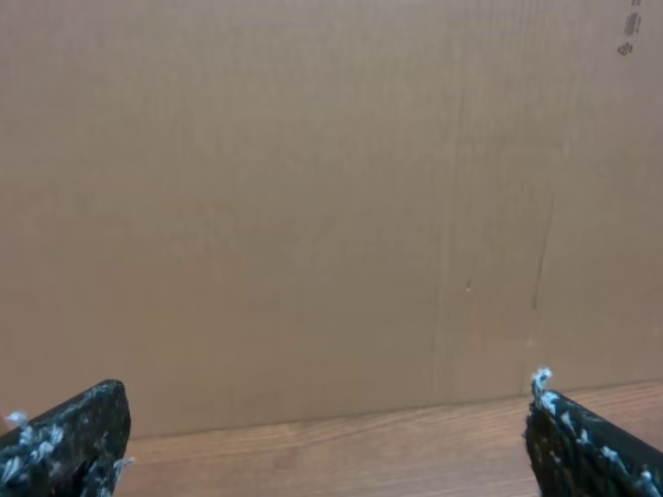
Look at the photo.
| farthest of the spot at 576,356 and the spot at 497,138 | The spot at 576,356 |
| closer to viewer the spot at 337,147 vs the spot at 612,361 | The spot at 337,147 |
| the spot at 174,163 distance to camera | 51.6 cm |
